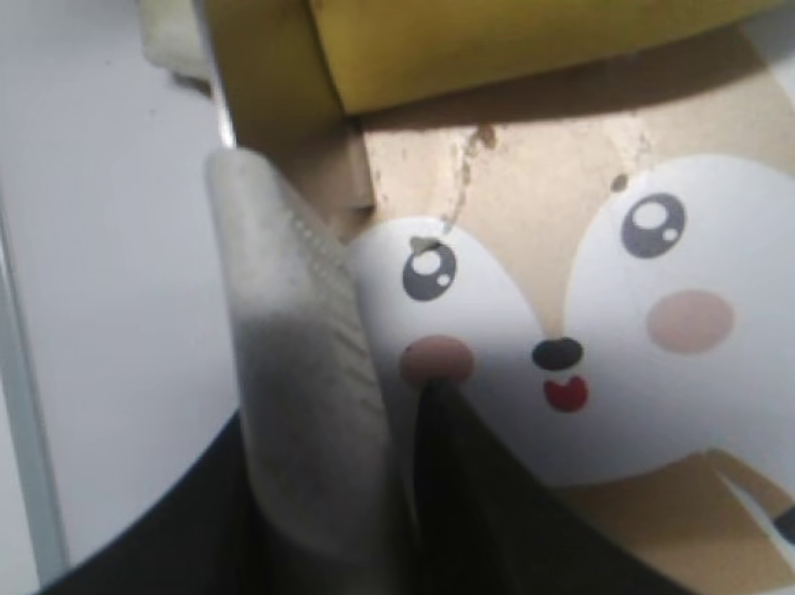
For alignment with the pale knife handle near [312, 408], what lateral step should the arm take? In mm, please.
left by 6 mm
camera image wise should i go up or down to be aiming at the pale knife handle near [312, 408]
up
